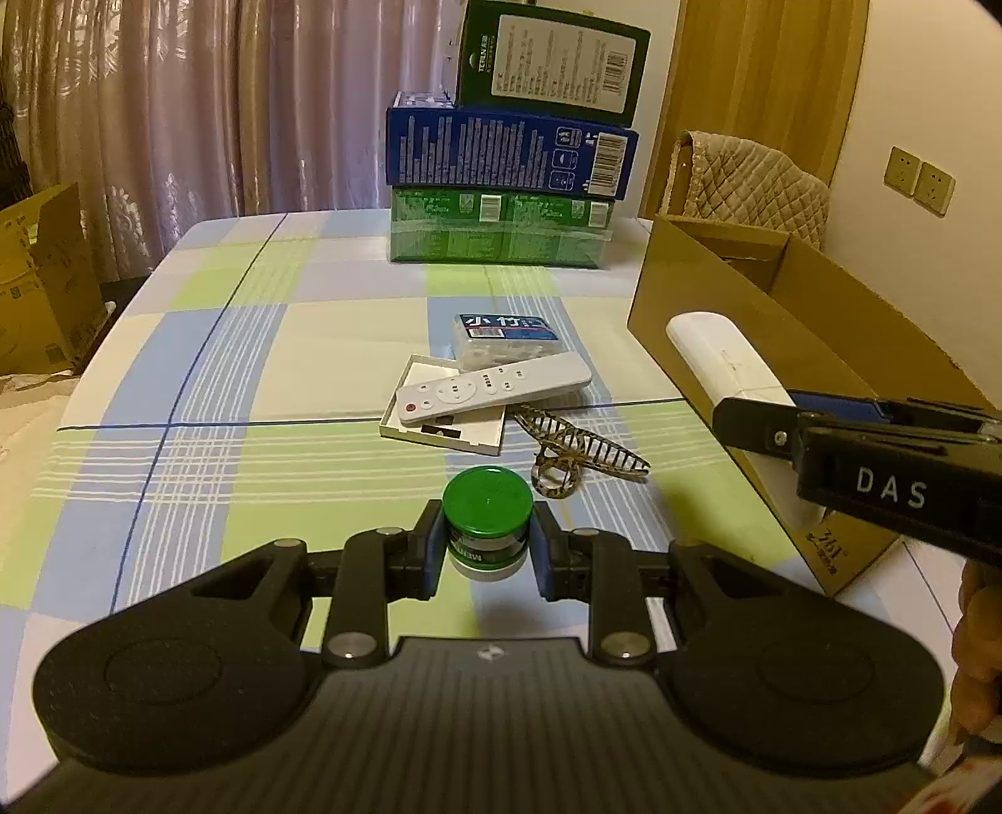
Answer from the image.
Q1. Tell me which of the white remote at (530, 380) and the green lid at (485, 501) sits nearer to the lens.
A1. Pretty sure it's the green lid.

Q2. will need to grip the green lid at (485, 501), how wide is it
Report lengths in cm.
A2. 2.8 cm

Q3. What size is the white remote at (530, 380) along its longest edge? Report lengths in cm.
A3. I'd put the white remote at (530, 380) at 14.7 cm.

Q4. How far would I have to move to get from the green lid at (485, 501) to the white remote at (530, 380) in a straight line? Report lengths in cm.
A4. They're about 20.6 cm apart.

